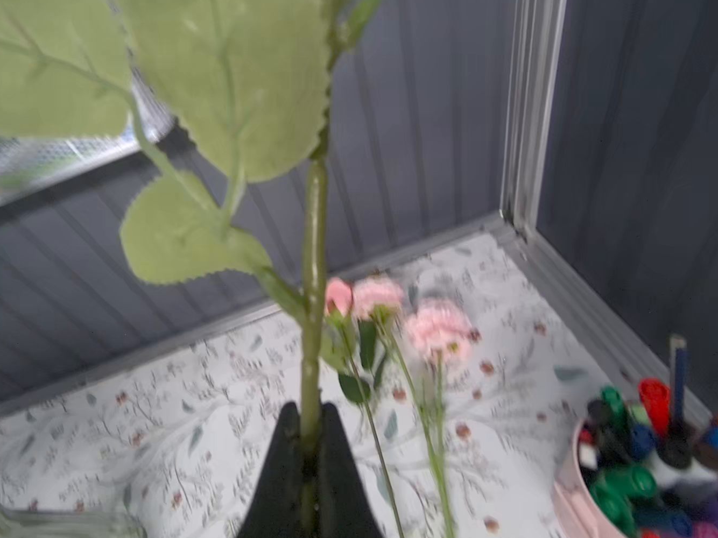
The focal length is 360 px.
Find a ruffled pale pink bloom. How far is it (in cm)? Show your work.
Location: (439, 328)
Opposite edges: (419, 354), (462, 311)
Size in the image = √((462 − 419)² + (354 − 311)²) = 61 px
True size ≈ 7.7 cm
Distance from the camera = focal length × true size / size in the image = 360 × 7.7 / 61 = 45.4 cm
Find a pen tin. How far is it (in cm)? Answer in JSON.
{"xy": [586, 524], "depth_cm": 26.3}
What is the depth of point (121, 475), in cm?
46.4
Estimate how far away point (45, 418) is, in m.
0.56
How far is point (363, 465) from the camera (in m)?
0.40
